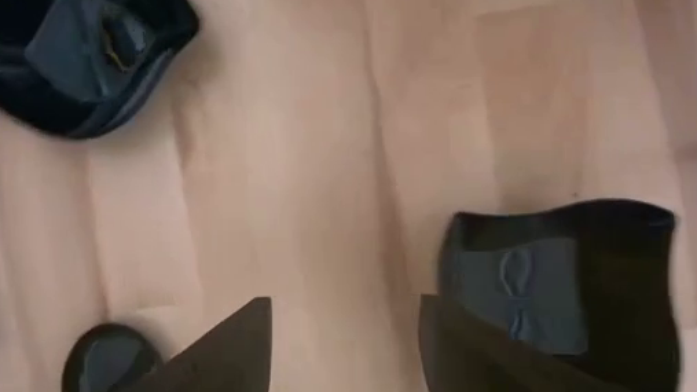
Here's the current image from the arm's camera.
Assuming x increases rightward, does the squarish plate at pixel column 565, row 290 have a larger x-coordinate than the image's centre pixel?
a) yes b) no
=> a) yes
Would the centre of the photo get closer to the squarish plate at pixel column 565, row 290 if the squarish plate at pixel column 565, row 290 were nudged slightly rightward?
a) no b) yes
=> a) no
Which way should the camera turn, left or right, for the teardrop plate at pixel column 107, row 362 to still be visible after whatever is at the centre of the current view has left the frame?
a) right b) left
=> b) left
